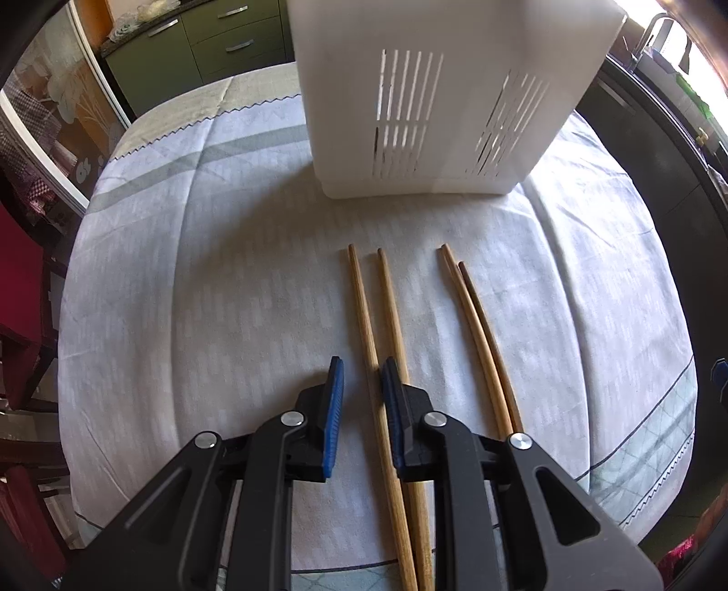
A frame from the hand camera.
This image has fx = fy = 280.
[INFO] more distant of pixel [297, 215] / pixel [520, 126]: Pixel [297, 215]
[INFO] camera-to-pixel [468, 413] distance: 12 centimetres
[INFO] pixel [372, 298] depth from viewpoint: 14 centimetres
